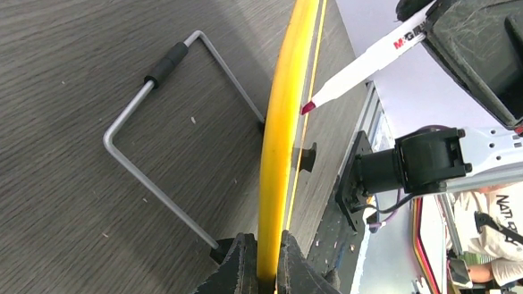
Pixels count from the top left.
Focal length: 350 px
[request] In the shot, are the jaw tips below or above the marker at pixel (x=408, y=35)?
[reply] Below
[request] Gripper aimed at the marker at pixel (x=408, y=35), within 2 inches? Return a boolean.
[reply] False
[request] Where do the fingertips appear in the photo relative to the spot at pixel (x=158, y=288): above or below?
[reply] Above
